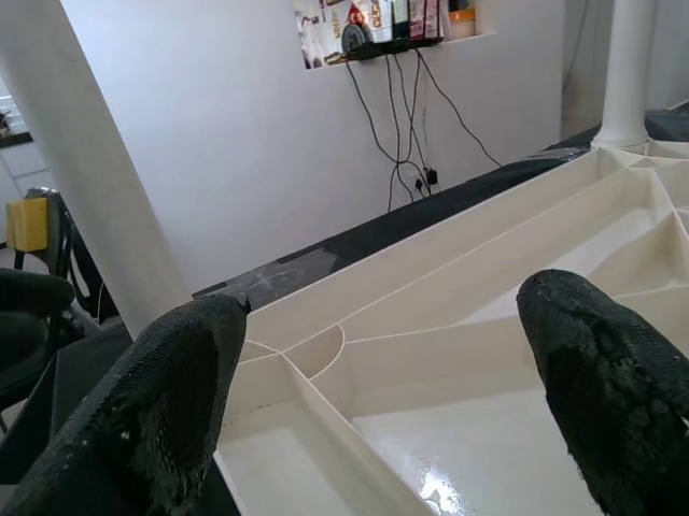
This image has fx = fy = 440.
Question: What's the z-distance of pixel (x=24, y=215) from the camera in m? Roughly is fine. Leave out the unit.
Answer: 0.91

Question: Which is the more faraway one, pixel (x=181, y=314) or pixel (x=409, y=435)?
Answer: pixel (x=409, y=435)

Question: Please tell me whether pixel (x=423, y=455) or pixel (x=603, y=326) is farther from the camera.
Answer: pixel (x=423, y=455)

Question: Which object lies further away from the lens, pixel (x=368, y=489) or pixel (x=640, y=432)?
Answer: pixel (x=368, y=489)

Question: Roughly how far is pixel (x=603, y=326) from pixel (x=24, y=215) in the actual scene in m? Roughly is fine. Leave out the unit.
Answer: 1.10

Question: How far from pixel (x=423, y=455) is pixel (x=409, y=435) in m? Roughly is fine. Leave out the unit.
Answer: 0.01

